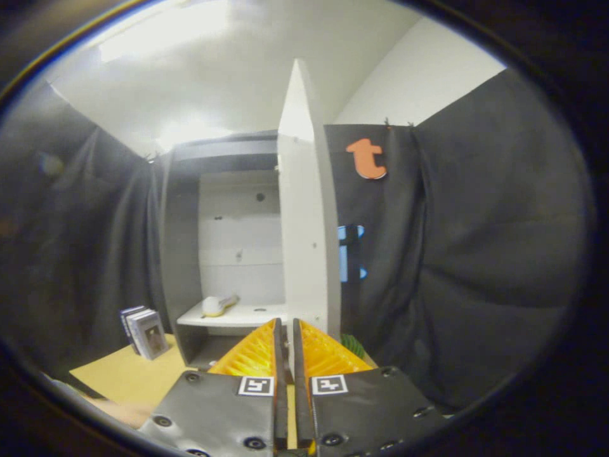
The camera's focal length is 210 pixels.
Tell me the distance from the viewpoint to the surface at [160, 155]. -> approximately 104.4 cm
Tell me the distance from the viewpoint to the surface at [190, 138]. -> approximately 56.0 cm
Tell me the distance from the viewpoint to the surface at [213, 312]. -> approximately 52.2 cm
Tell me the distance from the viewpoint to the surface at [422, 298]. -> approximately 93.3 cm
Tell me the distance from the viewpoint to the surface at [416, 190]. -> approximately 99.4 cm
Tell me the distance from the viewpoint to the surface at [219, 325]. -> approximately 48.9 cm
